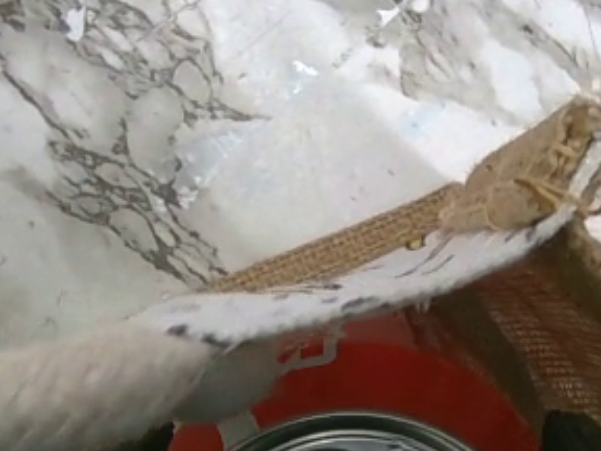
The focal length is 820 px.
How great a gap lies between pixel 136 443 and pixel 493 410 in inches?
2.11

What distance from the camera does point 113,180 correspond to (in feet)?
0.79

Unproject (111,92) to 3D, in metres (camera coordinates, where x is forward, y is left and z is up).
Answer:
(0.241, 0.052, 0.036)

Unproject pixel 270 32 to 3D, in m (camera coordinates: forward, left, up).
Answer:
(0.238, 0.008, 0.053)

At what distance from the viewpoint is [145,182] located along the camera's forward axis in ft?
0.79

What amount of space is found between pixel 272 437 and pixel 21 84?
6.66 inches

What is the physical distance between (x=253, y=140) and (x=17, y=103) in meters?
0.07

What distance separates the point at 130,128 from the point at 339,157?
59 mm

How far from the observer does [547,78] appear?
0.23 meters

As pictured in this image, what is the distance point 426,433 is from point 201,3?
0.546 feet

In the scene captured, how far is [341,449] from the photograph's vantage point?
105 millimetres

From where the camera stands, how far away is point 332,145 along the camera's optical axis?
0.771ft

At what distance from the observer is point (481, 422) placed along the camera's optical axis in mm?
112

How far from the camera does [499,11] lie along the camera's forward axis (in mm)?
232

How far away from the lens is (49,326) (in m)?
0.24

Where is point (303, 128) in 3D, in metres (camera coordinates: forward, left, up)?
(0.236, -0.001, 0.027)

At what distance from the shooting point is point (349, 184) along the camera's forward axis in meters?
0.23

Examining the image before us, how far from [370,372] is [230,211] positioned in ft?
0.42

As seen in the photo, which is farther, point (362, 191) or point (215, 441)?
point (362, 191)
